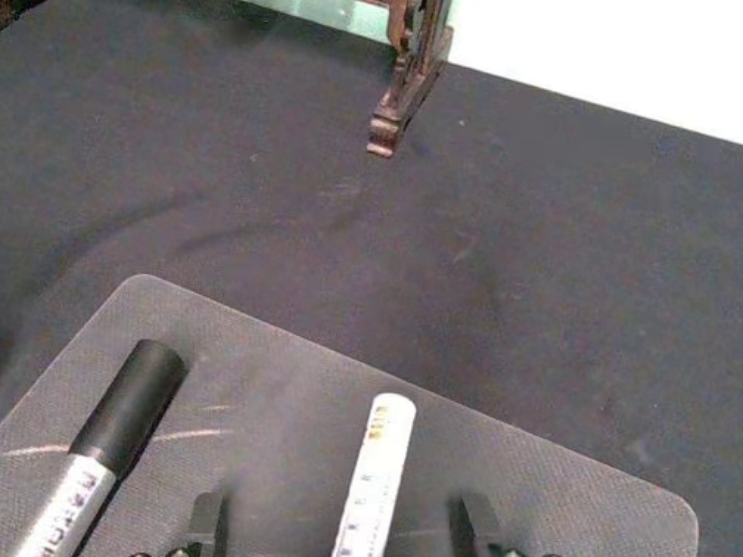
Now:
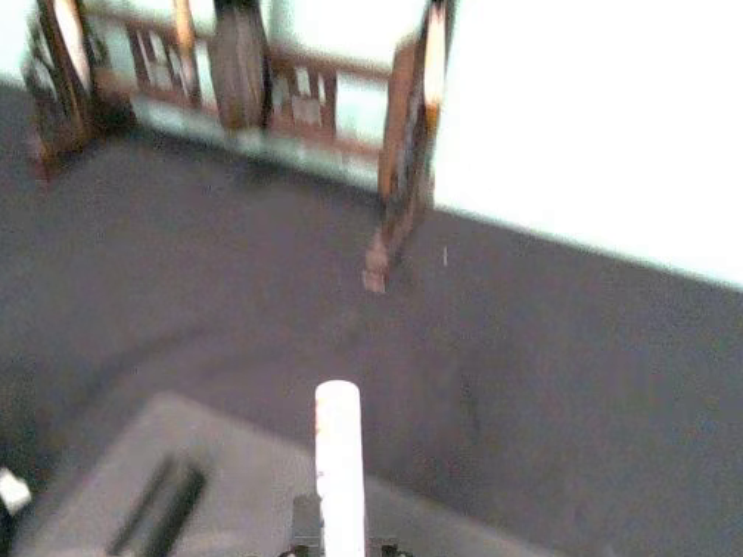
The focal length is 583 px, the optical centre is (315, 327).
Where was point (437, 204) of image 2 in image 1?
[455, 58]
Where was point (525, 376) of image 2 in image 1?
[553, 255]
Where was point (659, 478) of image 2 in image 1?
[703, 369]
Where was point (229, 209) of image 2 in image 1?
[211, 65]
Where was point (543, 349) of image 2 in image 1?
[574, 226]
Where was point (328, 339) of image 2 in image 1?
[325, 212]
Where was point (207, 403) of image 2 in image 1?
[184, 282]
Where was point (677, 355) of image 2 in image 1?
[727, 234]
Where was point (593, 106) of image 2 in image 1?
out of view
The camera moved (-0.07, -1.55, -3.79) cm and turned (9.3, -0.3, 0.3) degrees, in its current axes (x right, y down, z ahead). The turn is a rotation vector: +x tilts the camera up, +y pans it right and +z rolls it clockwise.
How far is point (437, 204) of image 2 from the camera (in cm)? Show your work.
In image 1: (455, 58)
Lens distortion: small
Corrected for the turn = (455, 58) rotated by (-9.3, 0.3, -0.3) degrees = (449, 165)
Parallax in y = 165 - 204 = -39 px
Pixels from centre = 165 - 327 = -162 px
Depth = (focal length * move down - pixels from centre * move ahead) / parallax = (583 * (-1.55) - (-162) * (-3.79)) / (-39) = (-903.65 - 613.98) / (-39) = -1517.63 / (-39) = 38.9 cm
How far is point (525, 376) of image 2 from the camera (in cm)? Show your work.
In image 1: (553, 255)
Lens distortion: small
Corrected for the turn = (553, 255) rotated by (-9.3, 0.3, -0.3) degrees = (555, 349)
Parallax in x = 555 - 525 = 30 px
Pixels from centre = 555 - 315 = 240 px
Depth = (focal length * move right - pixels from centre * move ahead) / parallax = (583 * (-0.07) - 240 * (-3.79)) / 30 = (-40.81 - (-909.6)) / 30 = 868.79 / 30 = 29.0 cm
